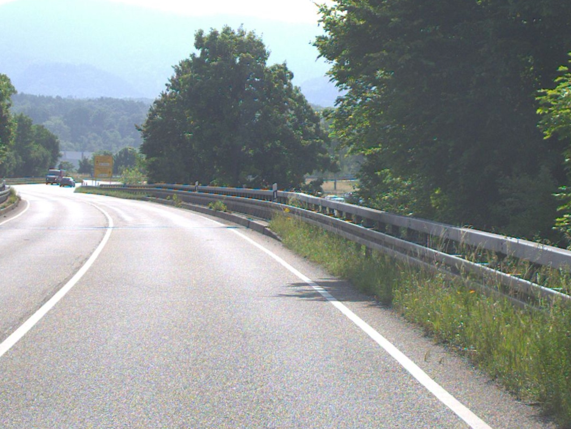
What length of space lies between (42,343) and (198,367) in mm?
2362

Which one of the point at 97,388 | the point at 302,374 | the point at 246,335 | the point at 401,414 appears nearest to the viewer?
the point at 401,414

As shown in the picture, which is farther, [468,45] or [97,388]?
[468,45]

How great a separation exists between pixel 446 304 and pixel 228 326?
2339mm

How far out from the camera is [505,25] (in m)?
28.0

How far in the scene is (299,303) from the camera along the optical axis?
2292cm

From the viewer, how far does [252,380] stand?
46.0 ft

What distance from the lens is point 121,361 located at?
15.3m

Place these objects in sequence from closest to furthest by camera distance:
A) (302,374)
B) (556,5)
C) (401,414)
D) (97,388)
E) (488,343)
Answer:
(401,414) < (97,388) < (302,374) < (488,343) < (556,5)

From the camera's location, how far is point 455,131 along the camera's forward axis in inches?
1150

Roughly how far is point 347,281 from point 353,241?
30.8 ft

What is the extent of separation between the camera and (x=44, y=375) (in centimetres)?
1405

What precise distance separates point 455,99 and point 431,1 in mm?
1701

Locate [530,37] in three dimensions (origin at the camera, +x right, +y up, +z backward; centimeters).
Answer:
(374, 268, -2828)

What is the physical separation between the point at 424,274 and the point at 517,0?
24.7 ft

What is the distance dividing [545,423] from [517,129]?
1637 centimetres

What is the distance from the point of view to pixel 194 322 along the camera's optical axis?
63.5 ft

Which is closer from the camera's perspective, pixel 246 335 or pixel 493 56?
pixel 246 335

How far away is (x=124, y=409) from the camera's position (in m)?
12.2

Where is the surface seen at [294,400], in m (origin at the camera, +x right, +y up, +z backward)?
(0.06, -1.29, -12.86)

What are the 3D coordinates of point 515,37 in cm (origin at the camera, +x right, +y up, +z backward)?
(355, 271, -2850)

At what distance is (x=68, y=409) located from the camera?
12.1m

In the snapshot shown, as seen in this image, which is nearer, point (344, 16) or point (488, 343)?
point (488, 343)
